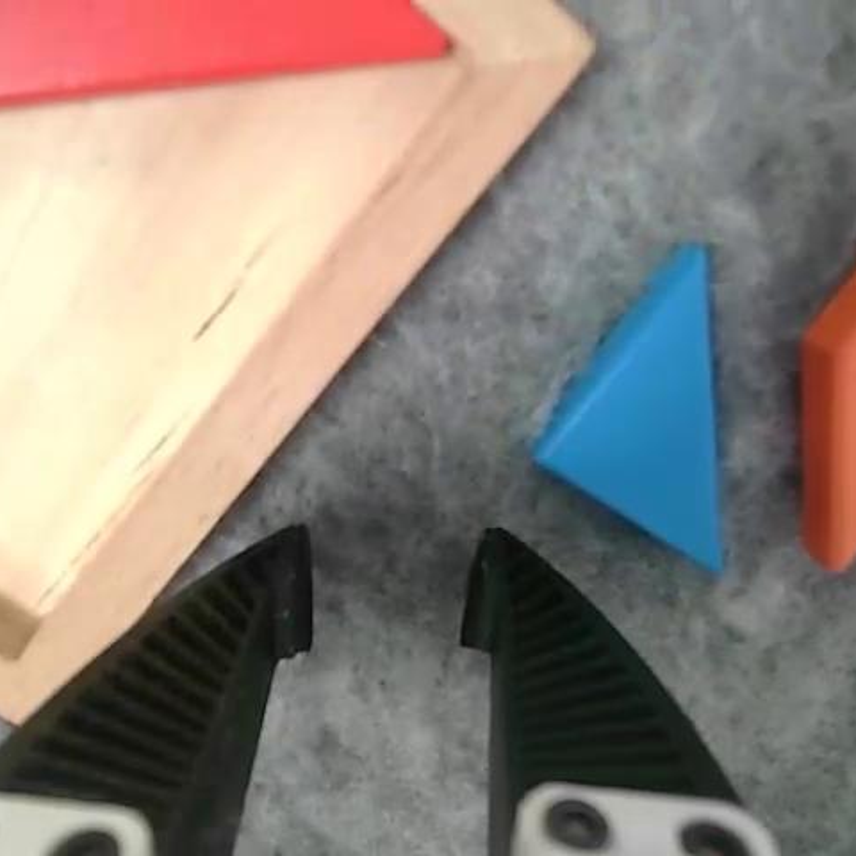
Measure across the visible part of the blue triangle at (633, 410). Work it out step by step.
Real span ≈ 2.1 cm
Endpoints: (553, 415), (713, 407)
Span in the image = √((713 - 553)² + (415 - 407)²) = 160 px
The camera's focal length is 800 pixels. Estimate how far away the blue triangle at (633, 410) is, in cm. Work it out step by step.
Depth = focal length · real span / span in the image = 800 · 2.1 / 160 = 10.5 cm
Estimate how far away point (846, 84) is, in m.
0.102
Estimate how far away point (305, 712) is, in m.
0.130
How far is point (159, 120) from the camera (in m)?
0.099
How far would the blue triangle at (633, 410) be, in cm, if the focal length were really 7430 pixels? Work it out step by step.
Depth = focal length · real span / span in the image = 7430 · 2.1 / 160 = 97.5 cm
